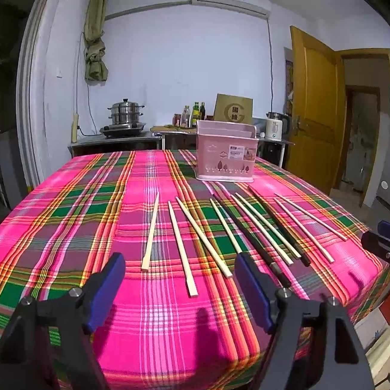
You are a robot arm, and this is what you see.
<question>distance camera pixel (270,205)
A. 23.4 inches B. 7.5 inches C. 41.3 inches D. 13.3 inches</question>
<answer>D.</answer>
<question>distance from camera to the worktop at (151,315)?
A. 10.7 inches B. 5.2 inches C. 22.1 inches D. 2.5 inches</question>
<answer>B.</answer>
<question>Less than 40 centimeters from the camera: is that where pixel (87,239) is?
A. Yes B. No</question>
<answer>A.</answer>
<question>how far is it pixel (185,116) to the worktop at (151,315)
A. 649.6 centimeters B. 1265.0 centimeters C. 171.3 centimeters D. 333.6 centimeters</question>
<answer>C.</answer>
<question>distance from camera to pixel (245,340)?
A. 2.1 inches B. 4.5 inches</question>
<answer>B.</answer>
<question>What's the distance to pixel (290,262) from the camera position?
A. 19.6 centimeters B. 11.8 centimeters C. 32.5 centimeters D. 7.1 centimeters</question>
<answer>A.</answer>
